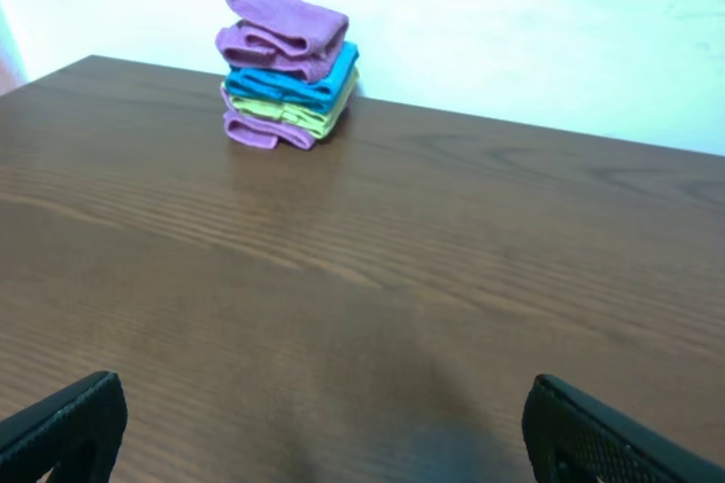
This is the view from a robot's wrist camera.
For alignment with the cloth located at column 251, row 82, the direction of travel is left.
Ignoring sideways offset, the cloth located at column 251, row 82 is ahead of the fingertips along the tool axis by 40.7 centimetres.
The vertical component of the cloth located at column 251, row 82's offset from the gripper axis, in the wrist image, is 2.3 centimetres up.
